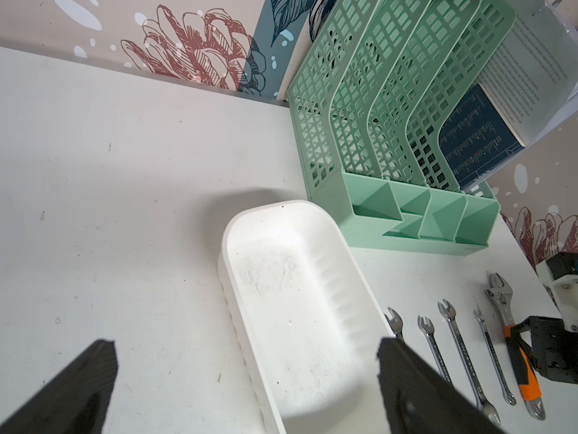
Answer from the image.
**Question:** Sideways move to line up with the white storage box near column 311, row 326, please. Report lengths in millimeters.
**Answer:** right by 79 mm

**Question:** What is the forward (approach-axis) distance from the jaw tips to the white storage box? Report lengths in millimeters.
**Answer:** 185 mm

